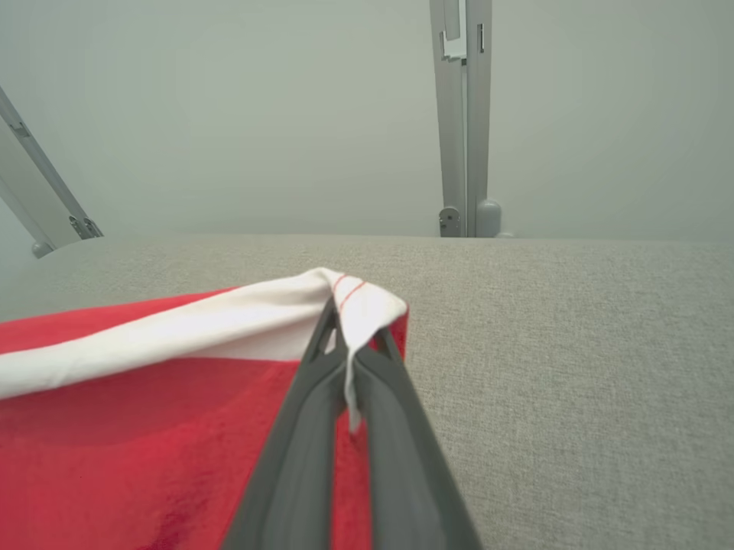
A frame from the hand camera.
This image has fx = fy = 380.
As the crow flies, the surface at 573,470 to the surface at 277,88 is 646 mm.
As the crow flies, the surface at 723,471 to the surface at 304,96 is 643 mm.
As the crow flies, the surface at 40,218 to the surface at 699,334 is 1256 mm.
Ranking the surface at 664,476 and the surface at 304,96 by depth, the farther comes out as the surface at 304,96.
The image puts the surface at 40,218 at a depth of 898 mm.
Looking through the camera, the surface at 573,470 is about 190 mm away.
